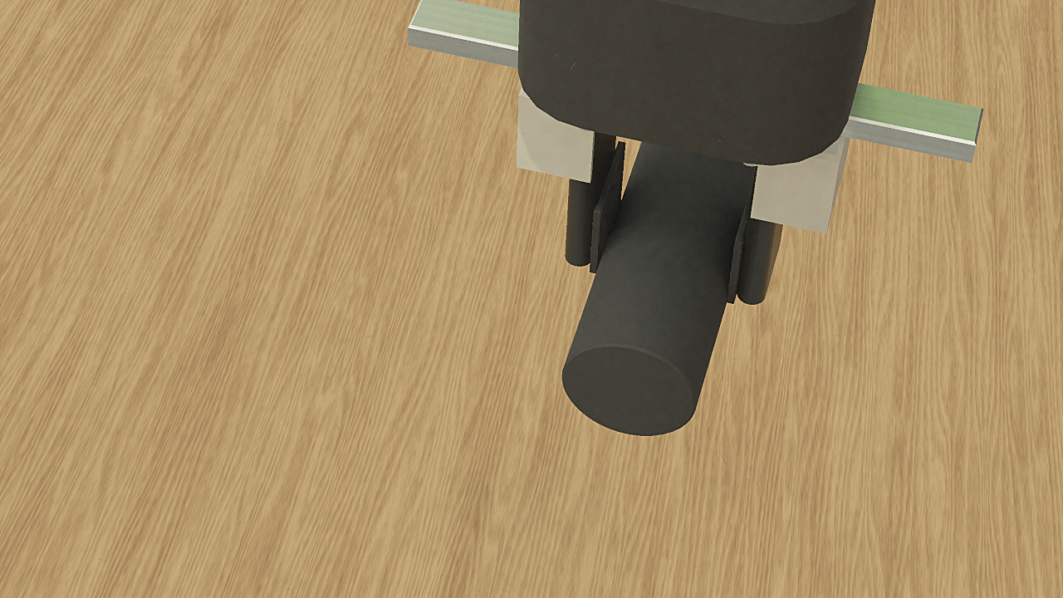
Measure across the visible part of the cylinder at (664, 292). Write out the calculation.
Physical size ≈ 2.9 cm
Edges: (597, 273), (724, 310)
Apparent size = √((724 − 597)² + (310 − 273)²) = 132 px
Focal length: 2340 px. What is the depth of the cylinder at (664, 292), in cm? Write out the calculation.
Distance from the camera = focal length × physical size ÷ apparent size = 2340 × 2.9 ÷ 132 = 51.4 cm
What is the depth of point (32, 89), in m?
2.686
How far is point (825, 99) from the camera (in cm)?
45.0
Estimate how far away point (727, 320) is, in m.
2.292
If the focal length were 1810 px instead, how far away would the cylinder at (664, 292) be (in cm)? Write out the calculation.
Distance from the camera = focal length × physical size ÷ apparent size = 1810 × 2.9 ÷ 132 = 39.8 cm
